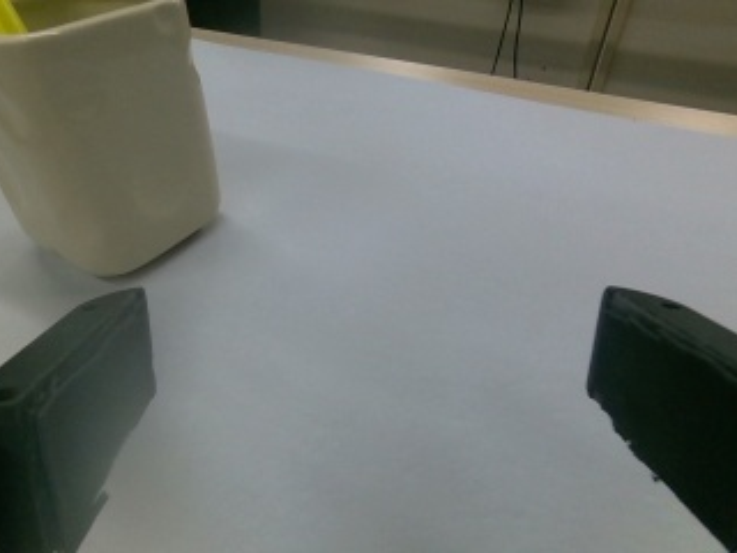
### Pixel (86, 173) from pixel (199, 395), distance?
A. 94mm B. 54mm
A.

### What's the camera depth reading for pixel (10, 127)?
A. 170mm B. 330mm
A.

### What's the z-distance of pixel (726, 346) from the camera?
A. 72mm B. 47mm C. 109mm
A.

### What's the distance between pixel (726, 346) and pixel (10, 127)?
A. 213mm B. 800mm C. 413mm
A.

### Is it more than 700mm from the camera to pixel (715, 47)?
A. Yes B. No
A.

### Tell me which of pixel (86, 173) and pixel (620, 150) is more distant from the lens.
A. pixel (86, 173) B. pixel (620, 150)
B.

